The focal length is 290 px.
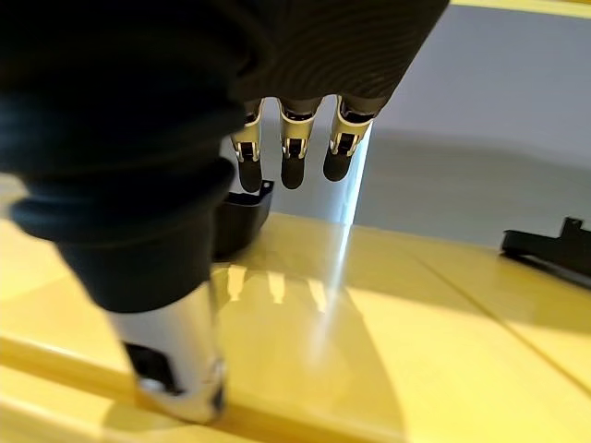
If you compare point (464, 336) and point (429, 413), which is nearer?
point (429, 413)

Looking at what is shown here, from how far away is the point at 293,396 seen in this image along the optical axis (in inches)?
4.37

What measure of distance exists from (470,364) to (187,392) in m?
0.14

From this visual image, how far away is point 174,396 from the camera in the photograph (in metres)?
0.08

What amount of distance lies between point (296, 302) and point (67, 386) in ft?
0.38

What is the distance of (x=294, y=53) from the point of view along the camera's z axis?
72 millimetres

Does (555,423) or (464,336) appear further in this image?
(464,336)

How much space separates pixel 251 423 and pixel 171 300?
0.209ft

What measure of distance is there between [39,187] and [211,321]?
1.93 inches

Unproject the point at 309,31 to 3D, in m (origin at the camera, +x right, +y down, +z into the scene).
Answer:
(0.006, -0.046, 0.066)

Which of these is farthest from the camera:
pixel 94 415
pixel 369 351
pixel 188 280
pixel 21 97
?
pixel 369 351

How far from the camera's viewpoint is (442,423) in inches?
4.25

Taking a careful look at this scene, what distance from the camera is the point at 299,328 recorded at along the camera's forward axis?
156 millimetres

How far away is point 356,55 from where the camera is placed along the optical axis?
0.07 m

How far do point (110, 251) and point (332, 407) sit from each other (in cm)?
9.5

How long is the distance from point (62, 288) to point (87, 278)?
137mm

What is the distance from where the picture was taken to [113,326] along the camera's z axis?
0.07m

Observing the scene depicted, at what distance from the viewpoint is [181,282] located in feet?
0.22

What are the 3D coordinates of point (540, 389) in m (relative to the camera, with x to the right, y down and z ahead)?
(0.118, 0.070, 0.132)

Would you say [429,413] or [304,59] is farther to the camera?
[429,413]

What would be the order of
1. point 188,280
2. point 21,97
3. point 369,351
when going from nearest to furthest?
point 21,97 → point 188,280 → point 369,351

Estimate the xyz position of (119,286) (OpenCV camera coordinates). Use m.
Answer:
(-0.035, 0.011, 0.062)

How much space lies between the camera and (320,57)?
75 millimetres
